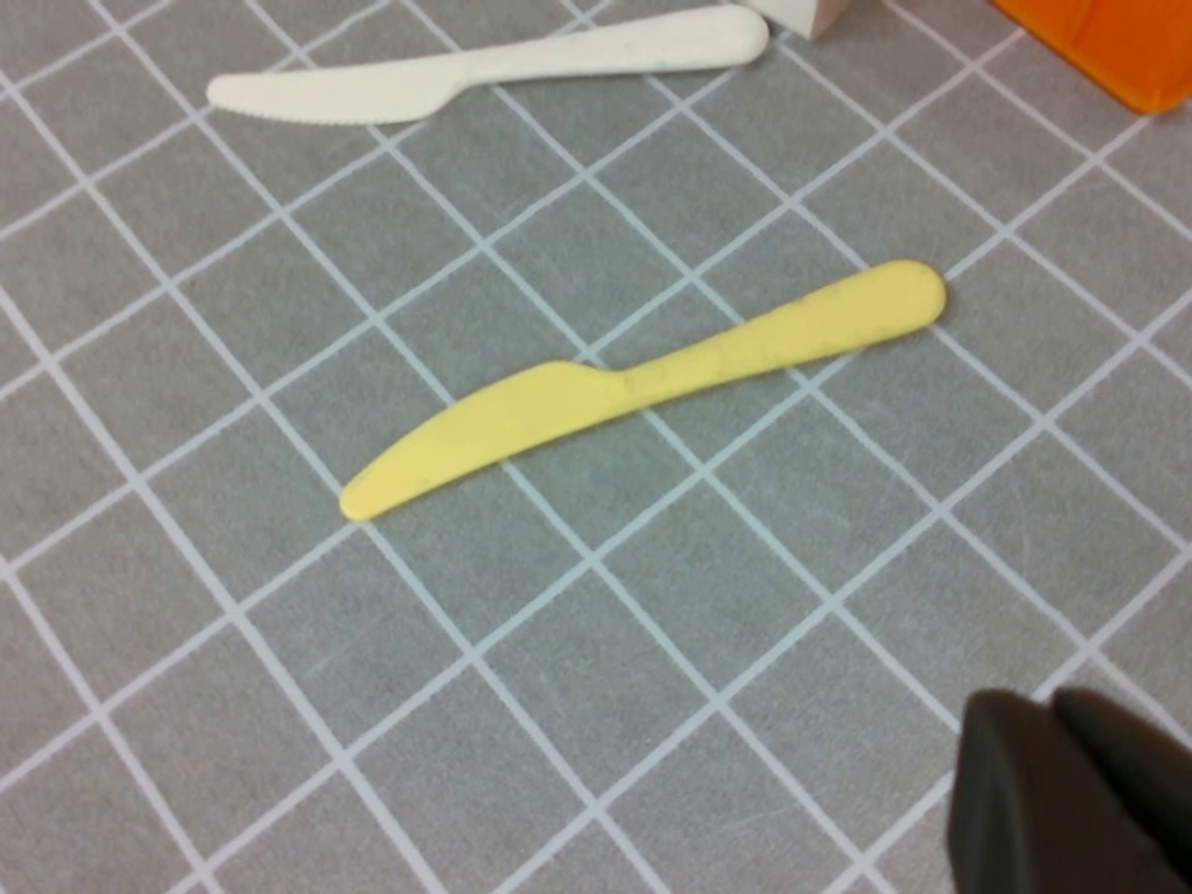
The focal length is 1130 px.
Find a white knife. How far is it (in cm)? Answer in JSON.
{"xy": [403, 92], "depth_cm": 36.3}
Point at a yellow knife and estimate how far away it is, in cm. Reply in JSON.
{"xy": [548, 401], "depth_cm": 31.4}
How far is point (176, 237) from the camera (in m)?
0.344
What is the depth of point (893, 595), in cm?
29.2
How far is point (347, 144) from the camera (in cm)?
35.7
